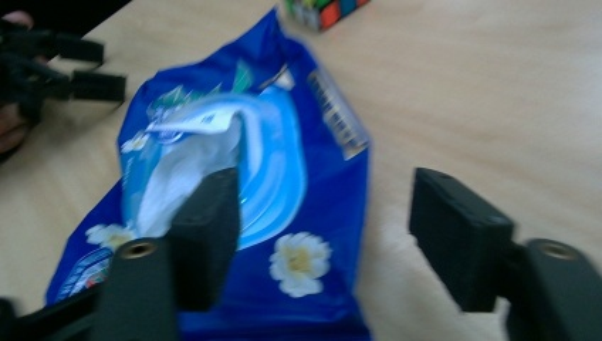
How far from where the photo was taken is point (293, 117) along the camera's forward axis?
0.634 ft

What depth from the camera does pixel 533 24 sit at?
0.622 feet

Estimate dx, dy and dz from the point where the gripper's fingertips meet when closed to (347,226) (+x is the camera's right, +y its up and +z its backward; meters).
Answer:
(0.012, -0.016, -0.022)

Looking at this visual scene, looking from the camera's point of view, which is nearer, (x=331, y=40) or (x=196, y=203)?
(x=196, y=203)

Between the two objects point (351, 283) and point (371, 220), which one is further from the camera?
point (371, 220)

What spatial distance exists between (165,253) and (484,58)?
204 millimetres

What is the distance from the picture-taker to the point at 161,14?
1.191 feet

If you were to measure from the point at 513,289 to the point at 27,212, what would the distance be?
0.297 metres

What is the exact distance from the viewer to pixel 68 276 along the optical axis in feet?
0.567

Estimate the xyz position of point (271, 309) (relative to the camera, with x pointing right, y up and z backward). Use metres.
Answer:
(-0.012, -0.058, -0.129)

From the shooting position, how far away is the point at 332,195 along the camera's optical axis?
150mm

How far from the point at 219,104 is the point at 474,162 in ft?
0.513

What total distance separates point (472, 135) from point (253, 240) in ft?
0.406

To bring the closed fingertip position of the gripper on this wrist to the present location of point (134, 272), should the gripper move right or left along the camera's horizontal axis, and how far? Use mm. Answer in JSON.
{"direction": "left", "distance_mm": 40}

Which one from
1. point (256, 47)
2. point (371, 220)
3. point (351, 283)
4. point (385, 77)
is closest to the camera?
point (351, 283)

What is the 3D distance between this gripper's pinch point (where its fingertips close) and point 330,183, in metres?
0.044

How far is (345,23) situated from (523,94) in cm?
14.1

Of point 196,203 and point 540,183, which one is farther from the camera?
point 540,183

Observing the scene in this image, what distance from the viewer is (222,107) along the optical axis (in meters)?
0.204

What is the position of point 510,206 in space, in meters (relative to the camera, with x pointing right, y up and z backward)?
(0.093, -0.016, -0.135)

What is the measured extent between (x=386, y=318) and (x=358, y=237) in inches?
1.34

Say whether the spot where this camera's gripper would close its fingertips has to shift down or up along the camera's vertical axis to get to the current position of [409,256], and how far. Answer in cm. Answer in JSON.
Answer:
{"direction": "down", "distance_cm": 2.9}

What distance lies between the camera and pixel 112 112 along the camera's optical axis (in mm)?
272

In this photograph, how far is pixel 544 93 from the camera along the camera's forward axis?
0.161 meters

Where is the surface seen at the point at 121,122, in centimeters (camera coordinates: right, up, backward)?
(-15.1, 4.1, -26.0)

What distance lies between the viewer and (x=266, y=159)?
0.580 feet

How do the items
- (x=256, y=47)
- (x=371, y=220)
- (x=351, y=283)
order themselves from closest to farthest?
(x=351, y=283)
(x=371, y=220)
(x=256, y=47)
